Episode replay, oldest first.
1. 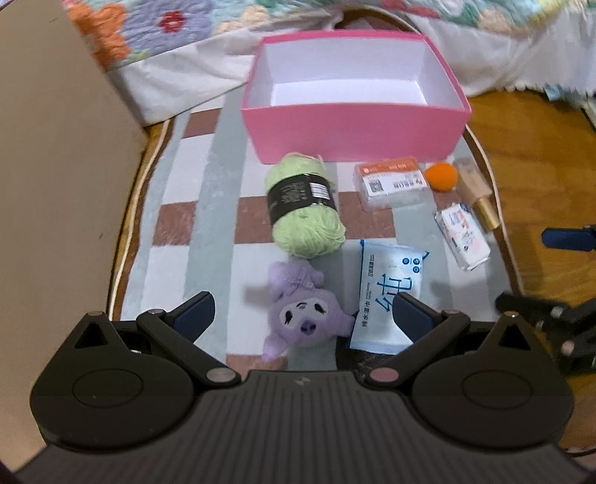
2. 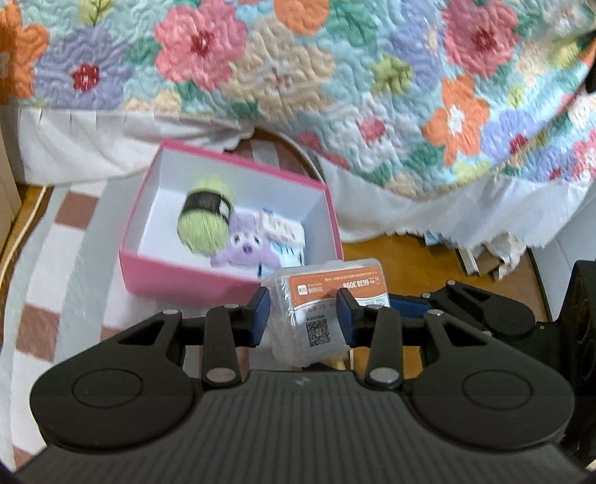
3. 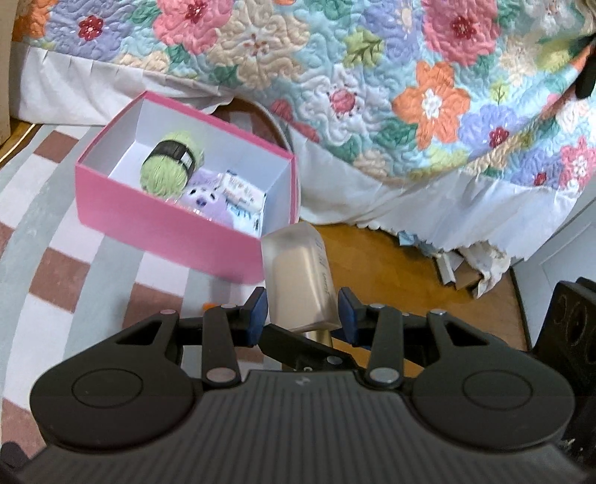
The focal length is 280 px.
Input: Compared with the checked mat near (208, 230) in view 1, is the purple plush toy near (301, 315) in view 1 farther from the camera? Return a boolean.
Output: False
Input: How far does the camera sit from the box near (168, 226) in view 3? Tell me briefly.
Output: The box near (168, 226) in view 3 sits about 0.295 meters away.
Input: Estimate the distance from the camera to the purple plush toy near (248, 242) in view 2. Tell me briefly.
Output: Somewhere near 0.412 meters.
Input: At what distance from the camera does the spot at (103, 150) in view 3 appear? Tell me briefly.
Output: That's 0.293 meters.
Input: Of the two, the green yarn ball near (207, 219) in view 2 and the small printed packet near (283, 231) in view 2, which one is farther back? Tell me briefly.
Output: Probably the small printed packet.
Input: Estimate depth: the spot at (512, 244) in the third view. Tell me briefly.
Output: Around 0.559 meters.
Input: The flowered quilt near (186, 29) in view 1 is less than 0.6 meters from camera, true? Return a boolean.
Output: True
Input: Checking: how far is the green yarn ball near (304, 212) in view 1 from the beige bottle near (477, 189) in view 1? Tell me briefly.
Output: Straight line: 0.235 meters.
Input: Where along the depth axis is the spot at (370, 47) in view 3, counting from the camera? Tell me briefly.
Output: It's roughly 0.323 meters from the lens.
